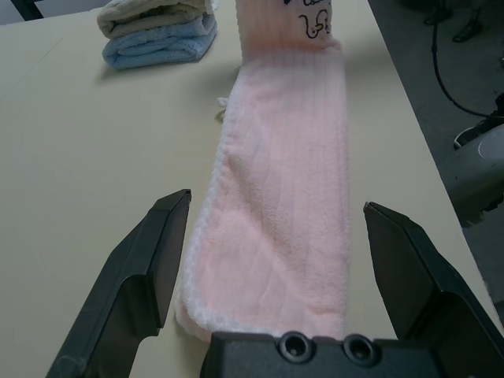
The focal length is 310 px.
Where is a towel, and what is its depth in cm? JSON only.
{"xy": [176, 43], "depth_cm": 44.2}
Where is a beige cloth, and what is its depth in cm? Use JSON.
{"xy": [121, 17], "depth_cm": 40.6}
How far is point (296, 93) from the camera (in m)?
0.322
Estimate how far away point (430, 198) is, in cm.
22.7
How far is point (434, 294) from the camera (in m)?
0.079
